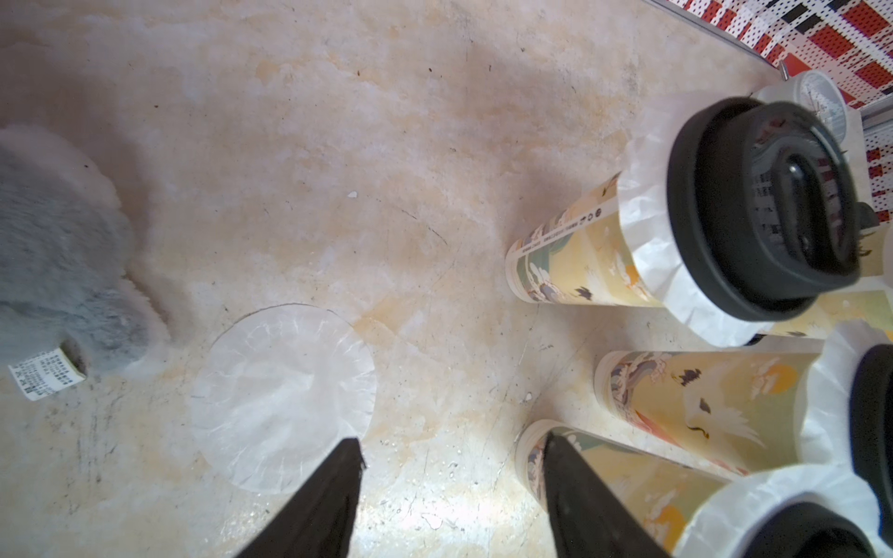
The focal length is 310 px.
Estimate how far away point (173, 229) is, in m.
0.215
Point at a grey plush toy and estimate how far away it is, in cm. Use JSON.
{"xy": [88, 229], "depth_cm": 16.6}
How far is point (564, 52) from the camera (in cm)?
34.5
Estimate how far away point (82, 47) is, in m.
0.212
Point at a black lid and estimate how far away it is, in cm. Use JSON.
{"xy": [761, 194], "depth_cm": 11.2}
